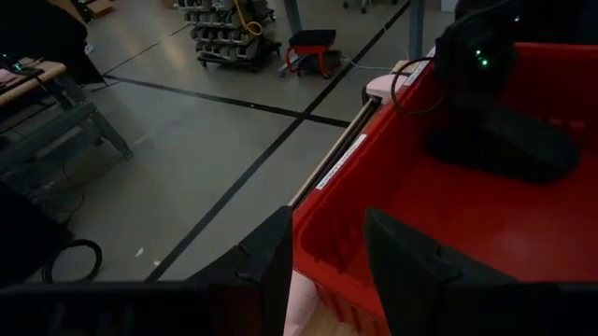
the spot at column 208, row 157 or the spot at column 427, row 35 nearer to camera
the spot at column 208, row 157
Tell which is farther away: the spot at column 191, row 209 or the spot at column 186, row 19.
the spot at column 186, row 19
is the spot at column 127, row 160 further away than 100 cm from cam
Write 1 for yes and 0 for no.
1
Looking at this photo, what's the depth of the spot at column 120, row 56? [cm]
423 cm
Give me the depth of the spot at column 524, row 119. [cm]
53 cm
If you measured straight from the spot at column 120, row 56 to the spot at column 208, row 157 with a ruler, what would you get? [cm]
310 cm
Roughly how far is the spot at column 127, row 160 from the spot at column 191, row 209 in the actual scene? [cm]
97 cm
